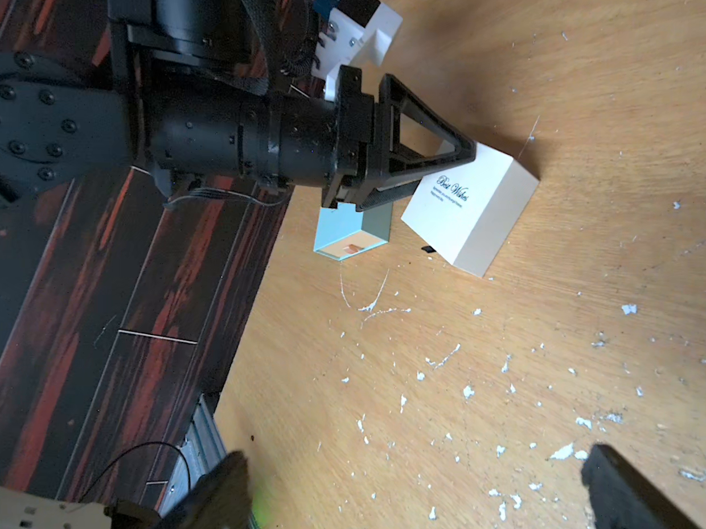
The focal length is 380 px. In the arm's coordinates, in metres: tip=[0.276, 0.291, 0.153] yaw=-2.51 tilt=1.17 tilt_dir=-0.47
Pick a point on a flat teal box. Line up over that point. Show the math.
Flat teal box: pixel (351, 236)
Going straight down, the gripper lands at: (629, 476)
Error right in the image ~ -0.205 m
Error up in the image ~ 0.197 m
Image right, in the arm's axes = (cos(yaw), sin(yaw)) = (cos(-2.51), sin(-2.51)) = (-0.807, -0.590)
Image up, in the arm's axes = (-sin(yaw), cos(yaw)) = (0.590, -0.807)
Move = error right * image right + error up * image up = -0.205 * (-0.807, -0.590) + 0.197 * (0.590, -0.807) = (0.282, -0.038) m
Target = tip + move = (0.276, 0.291) + (0.282, -0.038) = (0.558, 0.253) m
Length of the move = sqrt(0.282**2 + (-0.038)**2) = 0.285 m
Already lined up (within 0.02 m)? 0.285 >= 0.02, so no
